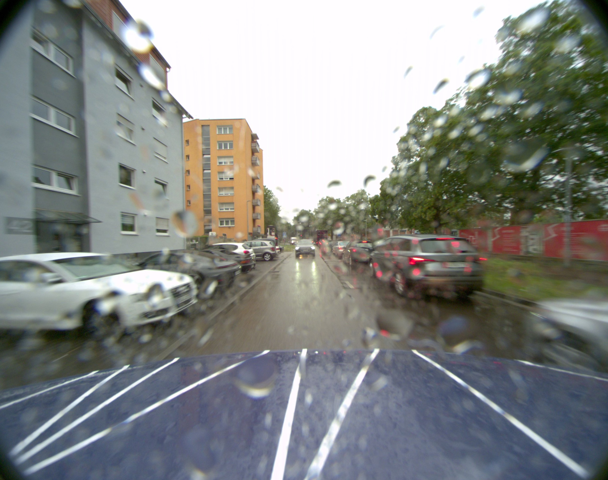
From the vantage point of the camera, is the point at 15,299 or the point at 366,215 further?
the point at 366,215

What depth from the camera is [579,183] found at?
502 inches

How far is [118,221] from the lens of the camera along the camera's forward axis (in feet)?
38.6

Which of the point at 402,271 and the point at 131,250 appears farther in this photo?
the point at 131,250

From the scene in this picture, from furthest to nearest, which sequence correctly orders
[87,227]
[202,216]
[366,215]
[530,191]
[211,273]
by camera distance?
[366,215], [202,216], [530,191], [87,227], [211,273]

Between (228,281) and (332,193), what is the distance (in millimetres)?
67751

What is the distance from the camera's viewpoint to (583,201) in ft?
40.0

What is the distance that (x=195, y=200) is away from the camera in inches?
1516

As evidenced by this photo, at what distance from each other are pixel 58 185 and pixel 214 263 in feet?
33.9

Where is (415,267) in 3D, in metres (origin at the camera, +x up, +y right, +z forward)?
(-0.59, 2.58, 5.01)

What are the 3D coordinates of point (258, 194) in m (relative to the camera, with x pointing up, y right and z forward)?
(10.35, -10.14, 46.65)

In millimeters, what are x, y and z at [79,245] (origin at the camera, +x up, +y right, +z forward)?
(-156, -10669, 10112)

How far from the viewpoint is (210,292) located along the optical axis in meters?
6.04

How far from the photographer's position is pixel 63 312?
335 cm

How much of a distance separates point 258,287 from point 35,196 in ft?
31.6

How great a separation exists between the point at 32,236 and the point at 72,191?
9.23 ft

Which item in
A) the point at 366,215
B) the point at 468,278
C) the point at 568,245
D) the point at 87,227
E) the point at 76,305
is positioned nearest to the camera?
the point at 76,305

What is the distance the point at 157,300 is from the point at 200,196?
39.0 metres

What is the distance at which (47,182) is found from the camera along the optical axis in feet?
33.7

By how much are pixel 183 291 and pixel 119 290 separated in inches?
39.9

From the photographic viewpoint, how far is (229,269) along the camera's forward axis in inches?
261

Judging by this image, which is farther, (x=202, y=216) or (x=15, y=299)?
(x=202, y=216)

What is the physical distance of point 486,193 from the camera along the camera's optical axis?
36.9 feet
